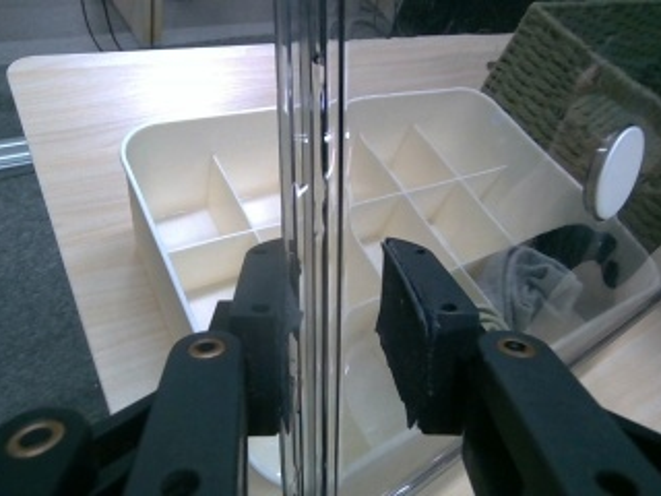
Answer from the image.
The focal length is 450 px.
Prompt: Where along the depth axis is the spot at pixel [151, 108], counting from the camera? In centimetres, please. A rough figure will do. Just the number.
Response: 36

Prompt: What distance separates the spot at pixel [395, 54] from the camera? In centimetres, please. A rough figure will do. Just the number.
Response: 53

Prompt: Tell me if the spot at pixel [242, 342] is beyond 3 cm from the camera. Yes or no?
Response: yes

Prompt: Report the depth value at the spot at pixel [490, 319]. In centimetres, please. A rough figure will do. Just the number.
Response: 27

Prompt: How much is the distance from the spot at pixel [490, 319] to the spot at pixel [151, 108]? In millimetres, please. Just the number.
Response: 300

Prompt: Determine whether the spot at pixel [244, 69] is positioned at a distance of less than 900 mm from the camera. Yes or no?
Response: yes

